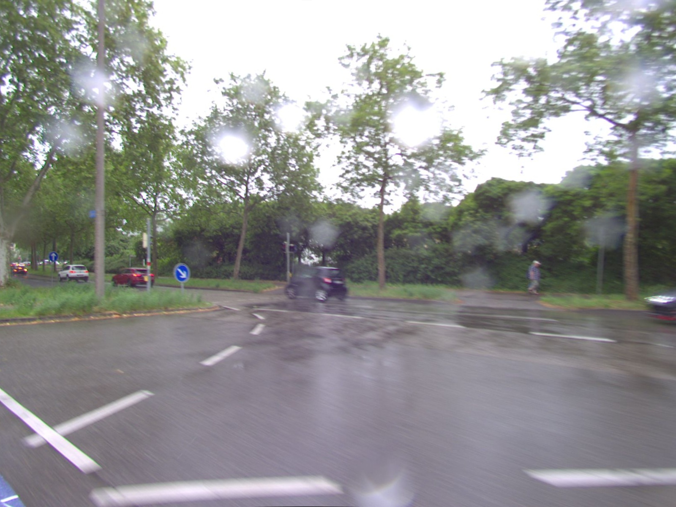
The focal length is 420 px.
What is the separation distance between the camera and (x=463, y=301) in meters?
18.3

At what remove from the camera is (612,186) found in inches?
725

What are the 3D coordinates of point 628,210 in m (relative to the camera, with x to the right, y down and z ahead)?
(11.69, -1.70, 17.87)

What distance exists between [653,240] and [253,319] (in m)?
17.6

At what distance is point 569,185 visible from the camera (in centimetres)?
2209

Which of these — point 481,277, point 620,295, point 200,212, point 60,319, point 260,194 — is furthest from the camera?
point 200,212

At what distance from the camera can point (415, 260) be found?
2735 centimetres

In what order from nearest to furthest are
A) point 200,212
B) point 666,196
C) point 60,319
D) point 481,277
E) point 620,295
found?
point 60,319
point 620,295
point 666,196
point 481,277
point 200,212

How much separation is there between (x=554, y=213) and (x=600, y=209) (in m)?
2.08

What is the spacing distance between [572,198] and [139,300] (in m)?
20.5

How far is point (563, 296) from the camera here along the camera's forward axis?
17.5 m

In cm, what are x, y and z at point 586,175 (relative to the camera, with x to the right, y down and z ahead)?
(1182, -363, 2101)

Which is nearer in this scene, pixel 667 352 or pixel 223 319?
pixel 223 319

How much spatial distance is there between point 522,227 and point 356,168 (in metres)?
9.69

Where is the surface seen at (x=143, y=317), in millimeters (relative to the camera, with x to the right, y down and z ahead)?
(-5981, 1911, 12598)

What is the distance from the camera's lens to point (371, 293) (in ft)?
68.5

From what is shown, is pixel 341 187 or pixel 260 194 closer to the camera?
pixel 341 187

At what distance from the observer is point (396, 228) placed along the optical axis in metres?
30.9

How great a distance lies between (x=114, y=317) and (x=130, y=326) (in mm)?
728

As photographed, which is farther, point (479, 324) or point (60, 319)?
point (479, 324)

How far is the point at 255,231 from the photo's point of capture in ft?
114

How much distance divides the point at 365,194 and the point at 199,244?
940 inches

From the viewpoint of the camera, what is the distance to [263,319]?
451 inches
